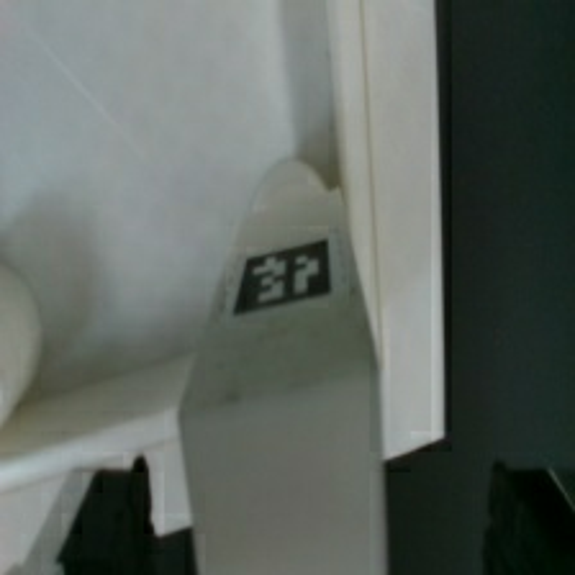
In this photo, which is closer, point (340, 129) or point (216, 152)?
point (340, 129)

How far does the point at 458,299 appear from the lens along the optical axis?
16.6cm

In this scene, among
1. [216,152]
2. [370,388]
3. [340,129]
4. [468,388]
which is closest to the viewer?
[370,388]

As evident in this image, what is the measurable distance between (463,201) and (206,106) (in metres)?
0.100

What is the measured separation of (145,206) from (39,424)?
57mm

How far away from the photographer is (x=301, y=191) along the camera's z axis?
13.7cm

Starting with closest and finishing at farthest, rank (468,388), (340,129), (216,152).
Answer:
(340,129)
(216,152)
(468,388)

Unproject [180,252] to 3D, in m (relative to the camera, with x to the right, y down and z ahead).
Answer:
(-0.042, -0.006, 0.155)

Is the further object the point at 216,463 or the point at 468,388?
the point at 468,388

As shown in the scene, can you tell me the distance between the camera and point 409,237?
131 millimetres

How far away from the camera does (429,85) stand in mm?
122

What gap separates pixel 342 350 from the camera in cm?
6.7

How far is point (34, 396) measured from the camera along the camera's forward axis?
16.1 cm

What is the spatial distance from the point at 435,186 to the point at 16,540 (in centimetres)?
15.9

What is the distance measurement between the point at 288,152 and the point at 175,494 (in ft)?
0.262

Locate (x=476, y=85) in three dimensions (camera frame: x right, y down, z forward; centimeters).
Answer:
(6.9, -4.1, 15.1)

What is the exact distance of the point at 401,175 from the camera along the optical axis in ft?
0.417

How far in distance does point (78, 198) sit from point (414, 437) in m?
0.132

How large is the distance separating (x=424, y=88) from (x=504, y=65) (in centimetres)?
4.9

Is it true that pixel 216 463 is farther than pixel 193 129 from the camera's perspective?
No

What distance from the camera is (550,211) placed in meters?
0.162

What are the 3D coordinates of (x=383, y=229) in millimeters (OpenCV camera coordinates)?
(30, -10, 130)

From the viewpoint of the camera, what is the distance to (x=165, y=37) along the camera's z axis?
14.1 cm
